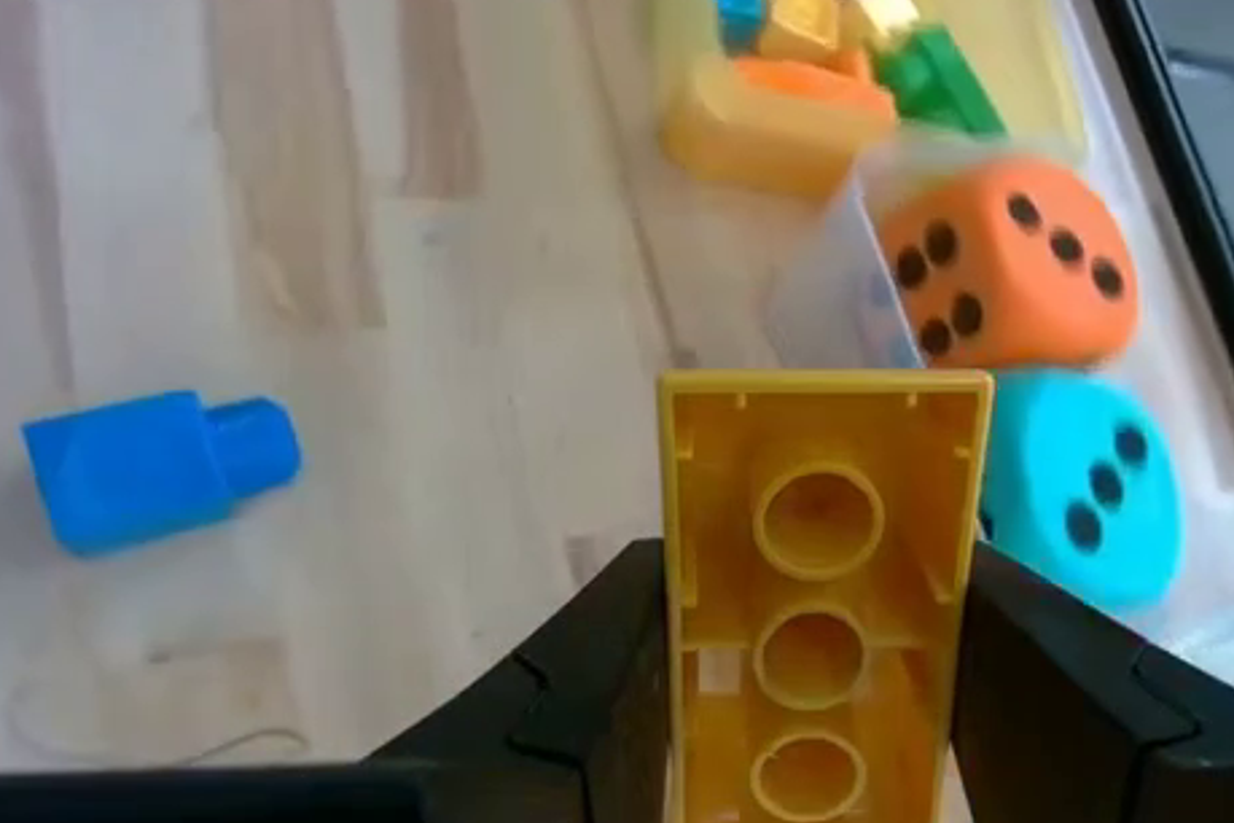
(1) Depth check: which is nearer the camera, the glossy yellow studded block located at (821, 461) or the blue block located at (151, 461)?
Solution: glossy yellow studded block
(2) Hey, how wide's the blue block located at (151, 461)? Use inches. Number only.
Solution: 1.4
